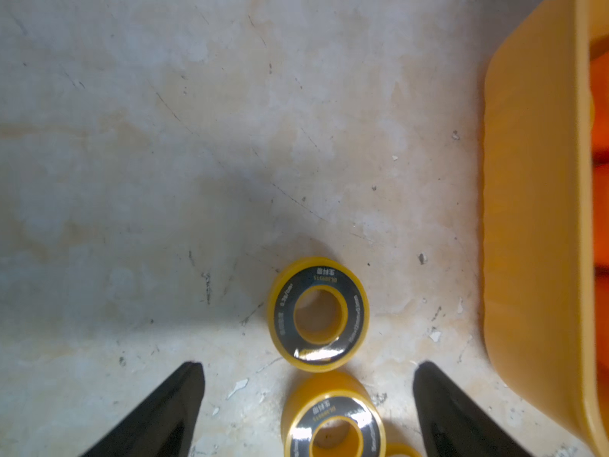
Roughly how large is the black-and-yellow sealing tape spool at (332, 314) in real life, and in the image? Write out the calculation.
True size ≈ 5.4 cm
Endpoints: (267, 314), (369, 314)
Size in the image = 369 − 267 = 102 px
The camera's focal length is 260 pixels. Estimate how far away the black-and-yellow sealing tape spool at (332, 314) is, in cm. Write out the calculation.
Distance from the camera = focal length × true size ÷ size in the image = 260 × 5.4 ÷ 102 = 13.8 cm
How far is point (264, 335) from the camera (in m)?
0.146
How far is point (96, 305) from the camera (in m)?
0.135
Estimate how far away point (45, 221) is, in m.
0.134
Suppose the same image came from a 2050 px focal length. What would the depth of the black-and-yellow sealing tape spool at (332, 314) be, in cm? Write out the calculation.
Distance from the camera = focal length × true size ÷ size in the image = 2050 × 5.4 ÷ 102 = 108.5 cm
